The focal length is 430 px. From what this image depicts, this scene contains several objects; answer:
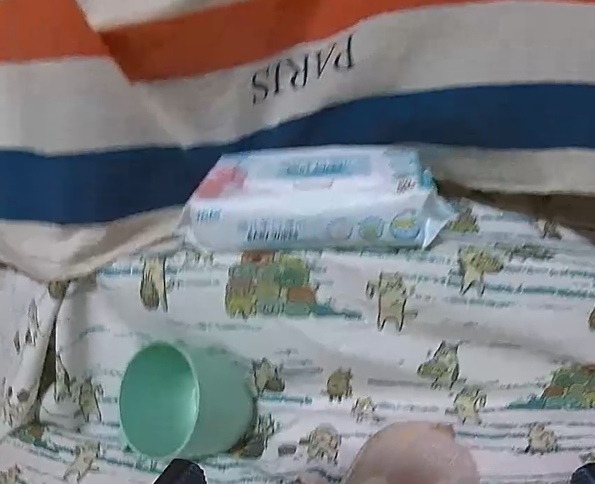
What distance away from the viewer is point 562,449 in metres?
0.290

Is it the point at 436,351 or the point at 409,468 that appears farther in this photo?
the point at 436,351

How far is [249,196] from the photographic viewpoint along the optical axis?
33.8 centimetres

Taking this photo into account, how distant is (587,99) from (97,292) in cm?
46.8

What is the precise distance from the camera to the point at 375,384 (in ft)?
1.197

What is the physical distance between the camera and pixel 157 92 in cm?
37.1

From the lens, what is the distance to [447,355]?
1.141 feet

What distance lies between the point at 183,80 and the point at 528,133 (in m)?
0.310

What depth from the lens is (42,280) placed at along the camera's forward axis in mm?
349

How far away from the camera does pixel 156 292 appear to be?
355 millimetres

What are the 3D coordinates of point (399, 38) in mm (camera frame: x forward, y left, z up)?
(345, -78, 183)

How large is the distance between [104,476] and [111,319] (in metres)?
0.143

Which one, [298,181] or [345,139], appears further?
[345,139]

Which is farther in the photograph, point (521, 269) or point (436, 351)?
point (436, 351)

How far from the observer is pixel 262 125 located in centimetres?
42.6

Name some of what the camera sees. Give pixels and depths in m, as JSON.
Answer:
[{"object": "striped hanging cloth", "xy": [387, 45], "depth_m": 0.351}, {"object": "cat-print cloth", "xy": [527, 361], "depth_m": 0.342}, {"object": "green cup", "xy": [177, 404], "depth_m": 0.340}]

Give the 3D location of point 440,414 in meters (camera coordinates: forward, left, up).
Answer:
(0.352, -0.128, -0.154)

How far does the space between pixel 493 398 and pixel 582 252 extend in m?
0.169
